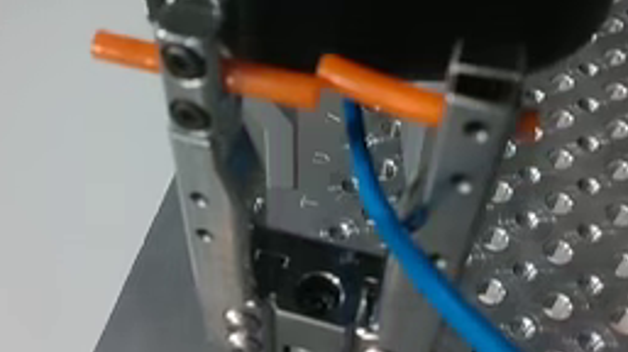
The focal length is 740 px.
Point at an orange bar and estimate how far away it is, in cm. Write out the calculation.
Location: (389, 94)
Endpoints: (318, 68), (441, 114)
Apparent size = sqrt((441 - 318)**2 + (114 - 68)**2) = 131 px
Physical size ~ 1.2 cm
Distance = focal length * physical size / apparent size = 740 * 1.2 / 131 = 6.8 cm
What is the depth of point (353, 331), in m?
0.10
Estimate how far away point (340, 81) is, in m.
0.07
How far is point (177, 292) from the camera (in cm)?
23.3
